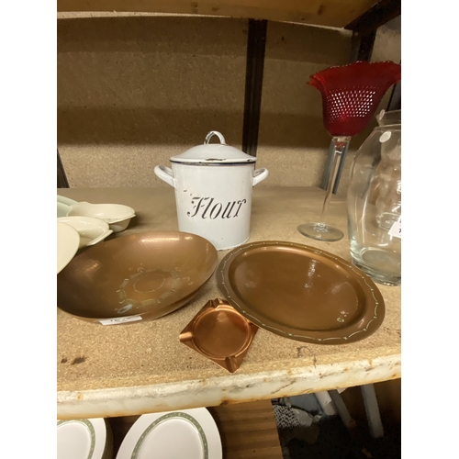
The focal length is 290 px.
Nearer to camera: the flour bin lid @ (214, 153), or the point at (305, 302)? Reply in plain English.
Closer: the point at (305, 302)

distance camera the copper oval plate @ (301, 292)
Round it. Reply in plain English.
It's 45 cm away.

Camera-to-copper bowl @ (136, 277) range? Round it. Reply in plain English.
Around 48 cm.

What's the z-distance of the white enamel flour bin @ (214, 191) from the camera? Round it. Reply in plain English.
Roughly 53 cm from the viewpoint.

